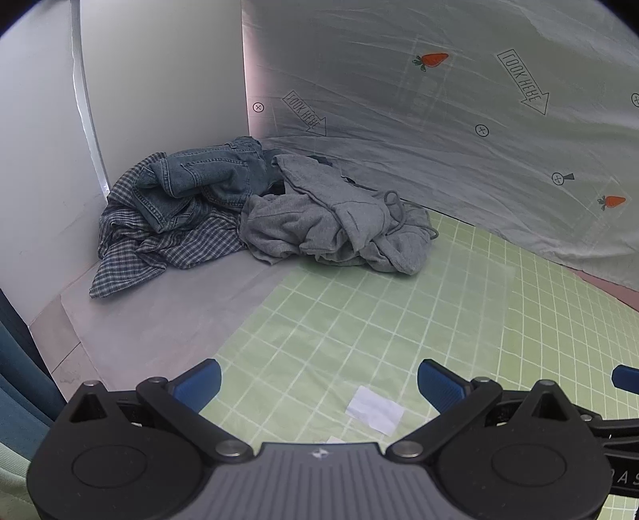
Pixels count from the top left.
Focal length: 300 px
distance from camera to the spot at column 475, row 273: 47.6 centimeters
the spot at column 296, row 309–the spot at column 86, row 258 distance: 41.7 centimeters
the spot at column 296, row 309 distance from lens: 40.6 centimeters
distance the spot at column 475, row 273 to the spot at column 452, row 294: 8.4 centimeters
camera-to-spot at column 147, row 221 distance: 42.3 centimeters
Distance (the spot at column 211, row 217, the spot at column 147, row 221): 11.3 centimeters
